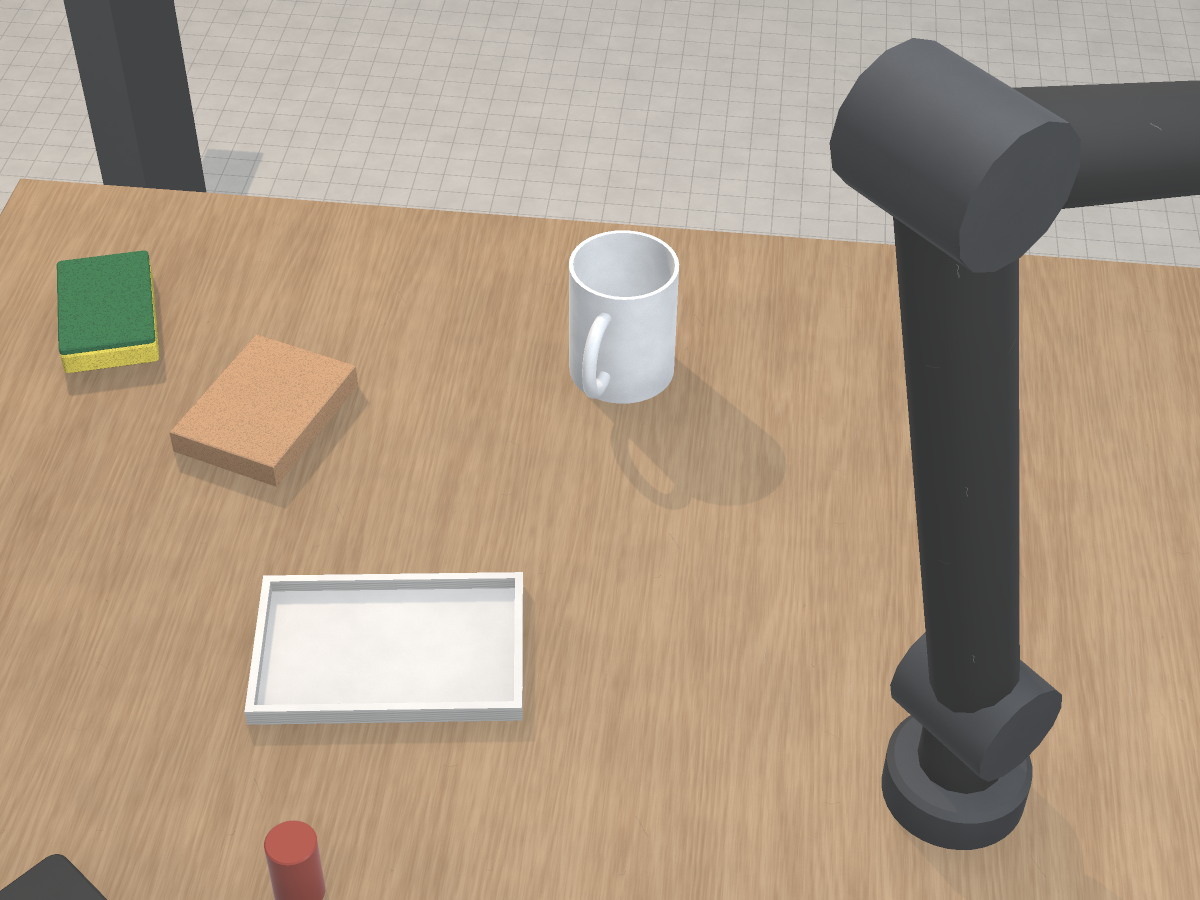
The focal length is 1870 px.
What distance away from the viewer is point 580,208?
3092 millimetres

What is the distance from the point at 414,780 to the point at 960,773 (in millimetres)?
323

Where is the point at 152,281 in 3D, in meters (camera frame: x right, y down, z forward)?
(-0.346, -0.130, 1.447)

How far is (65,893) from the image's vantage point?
1.055 m

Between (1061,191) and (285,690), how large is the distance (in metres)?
0.637

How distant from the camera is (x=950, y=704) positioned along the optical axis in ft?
3.364

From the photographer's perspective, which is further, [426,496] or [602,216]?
[602,216]

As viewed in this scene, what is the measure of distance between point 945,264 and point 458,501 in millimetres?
612

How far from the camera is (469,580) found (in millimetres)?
1226

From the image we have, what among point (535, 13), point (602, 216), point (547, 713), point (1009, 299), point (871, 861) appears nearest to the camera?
point (1009, 299)

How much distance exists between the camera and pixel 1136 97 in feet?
2.507

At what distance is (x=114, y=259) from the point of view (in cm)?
144.0

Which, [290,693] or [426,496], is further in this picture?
[426,496]

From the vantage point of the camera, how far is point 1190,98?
0.786 meters

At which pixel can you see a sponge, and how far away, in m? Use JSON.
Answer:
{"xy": [106, 312], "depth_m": 1.395}

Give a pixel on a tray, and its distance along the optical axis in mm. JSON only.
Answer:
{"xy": [387, 649], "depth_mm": 1194}

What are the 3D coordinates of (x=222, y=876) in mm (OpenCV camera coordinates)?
(-217, 246, 1077)

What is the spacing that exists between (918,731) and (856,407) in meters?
0.321

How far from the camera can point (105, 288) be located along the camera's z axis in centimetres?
141.5
